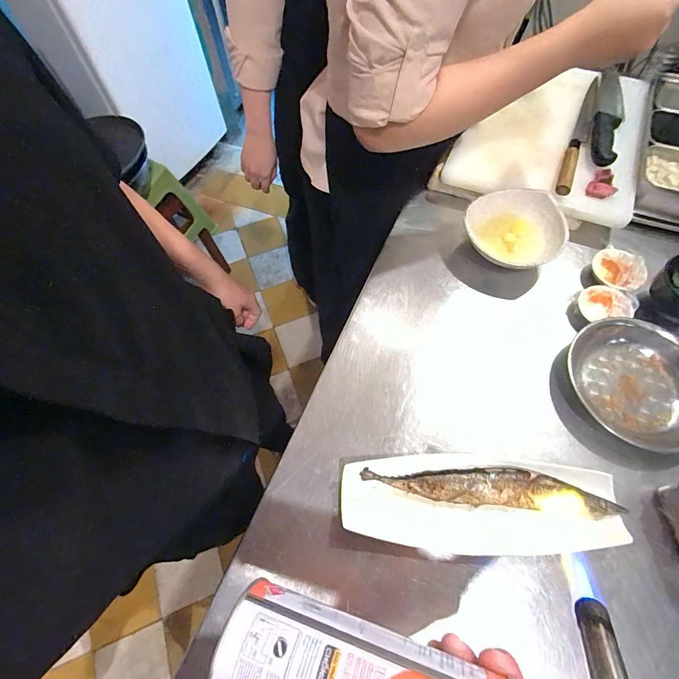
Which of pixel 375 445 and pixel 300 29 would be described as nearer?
pixel 375 445

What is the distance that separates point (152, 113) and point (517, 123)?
1663mm

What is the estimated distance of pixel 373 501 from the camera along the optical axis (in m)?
0.411

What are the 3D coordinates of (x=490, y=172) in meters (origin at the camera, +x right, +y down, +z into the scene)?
(0.259, -0.287, 0.613)

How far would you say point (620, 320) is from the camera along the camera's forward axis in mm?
486

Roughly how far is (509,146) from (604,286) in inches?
11.59

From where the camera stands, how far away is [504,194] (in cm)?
56.1

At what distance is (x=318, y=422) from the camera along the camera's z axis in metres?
0.470

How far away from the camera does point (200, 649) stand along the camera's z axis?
14.67 inches

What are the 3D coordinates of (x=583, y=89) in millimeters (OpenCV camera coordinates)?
(468, -481, 688)

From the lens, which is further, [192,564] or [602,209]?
[192,564]

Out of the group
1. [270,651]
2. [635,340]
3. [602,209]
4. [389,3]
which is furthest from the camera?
[602,209]

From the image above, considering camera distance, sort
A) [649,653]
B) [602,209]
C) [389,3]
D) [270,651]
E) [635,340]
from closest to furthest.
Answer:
[270,651]
[389,3]
[649,653]
[635,340]
[602,209]

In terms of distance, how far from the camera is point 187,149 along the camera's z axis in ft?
5.593

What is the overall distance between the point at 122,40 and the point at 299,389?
5.234ft

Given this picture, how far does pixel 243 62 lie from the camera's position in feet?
2.013

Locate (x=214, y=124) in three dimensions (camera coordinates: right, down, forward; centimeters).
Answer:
(-58.6, -100.8, 167.8)

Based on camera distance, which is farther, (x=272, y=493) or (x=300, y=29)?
(x=300, y=29)

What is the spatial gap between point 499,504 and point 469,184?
498 millimetres

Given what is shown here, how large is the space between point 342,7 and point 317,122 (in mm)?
199

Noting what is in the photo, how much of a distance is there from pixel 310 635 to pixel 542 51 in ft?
1.852

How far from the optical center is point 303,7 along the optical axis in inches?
24.83

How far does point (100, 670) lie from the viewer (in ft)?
3.075
